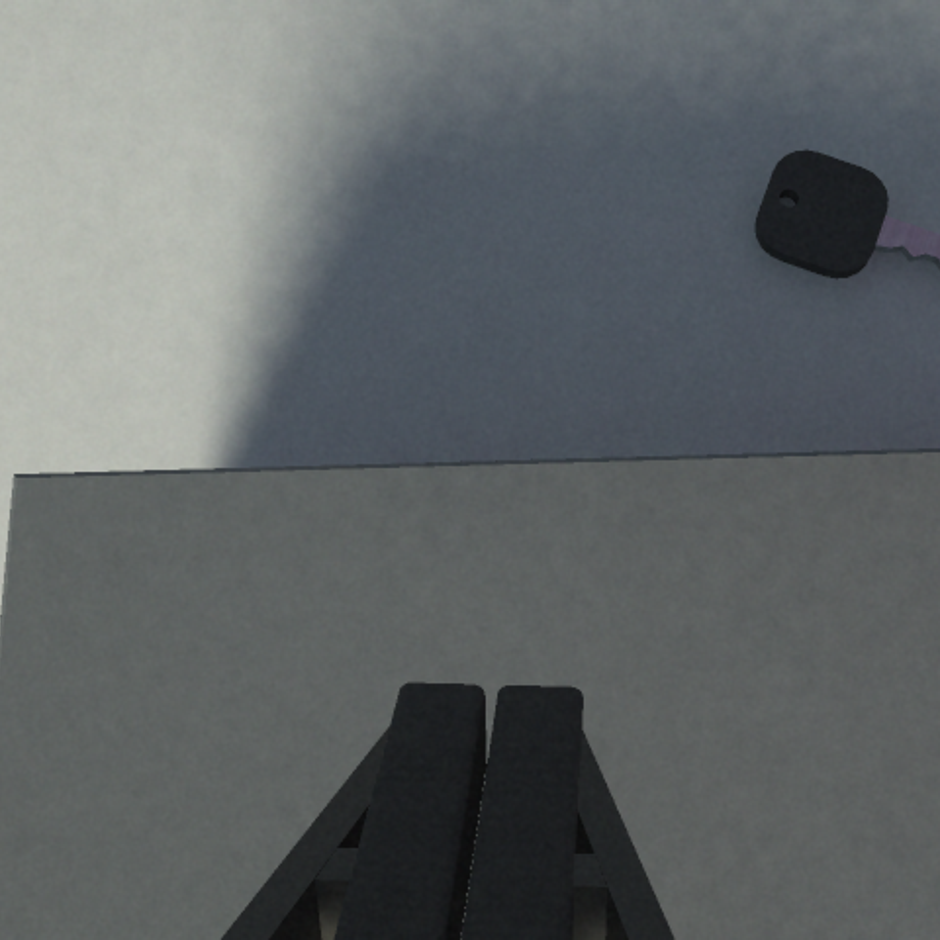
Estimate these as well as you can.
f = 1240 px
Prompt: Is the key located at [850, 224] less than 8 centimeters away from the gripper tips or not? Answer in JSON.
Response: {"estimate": false}

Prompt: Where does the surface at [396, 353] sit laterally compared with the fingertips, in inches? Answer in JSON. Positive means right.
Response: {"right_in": -1.3}

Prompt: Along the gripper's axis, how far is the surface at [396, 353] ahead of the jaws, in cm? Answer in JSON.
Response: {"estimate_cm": 13.6}

